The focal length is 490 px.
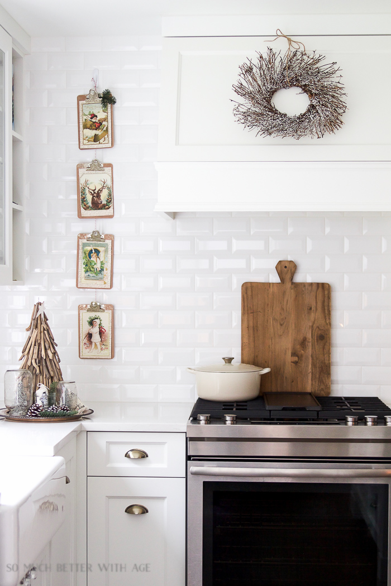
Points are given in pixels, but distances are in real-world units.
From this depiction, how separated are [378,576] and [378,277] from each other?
1.19m

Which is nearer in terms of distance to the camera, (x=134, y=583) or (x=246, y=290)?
(x=134, y=583)

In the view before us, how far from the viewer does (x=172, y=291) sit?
7.38 feet

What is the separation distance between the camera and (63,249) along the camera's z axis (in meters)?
2.28

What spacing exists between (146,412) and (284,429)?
607mm

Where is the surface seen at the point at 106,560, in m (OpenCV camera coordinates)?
(-0.33, 1.00, 1.82)

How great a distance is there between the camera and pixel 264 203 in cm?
185

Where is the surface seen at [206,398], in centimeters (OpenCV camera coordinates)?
(5, 43, 200)

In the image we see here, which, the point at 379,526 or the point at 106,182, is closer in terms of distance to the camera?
the point at 379,526

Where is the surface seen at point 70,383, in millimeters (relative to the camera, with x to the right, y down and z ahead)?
(-503, 364, 1973)

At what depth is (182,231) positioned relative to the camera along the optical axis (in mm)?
2244

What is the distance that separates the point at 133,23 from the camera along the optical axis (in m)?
2.11

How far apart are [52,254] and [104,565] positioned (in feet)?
4.34

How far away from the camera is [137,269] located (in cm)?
226

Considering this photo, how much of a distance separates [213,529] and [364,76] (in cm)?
176

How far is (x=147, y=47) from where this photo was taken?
2232 mm

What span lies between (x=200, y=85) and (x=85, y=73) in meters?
0.66

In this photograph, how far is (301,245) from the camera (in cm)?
222

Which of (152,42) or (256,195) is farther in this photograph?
(152,42)

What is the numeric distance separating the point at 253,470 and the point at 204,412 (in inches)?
11.2

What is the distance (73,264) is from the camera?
228 centimetres
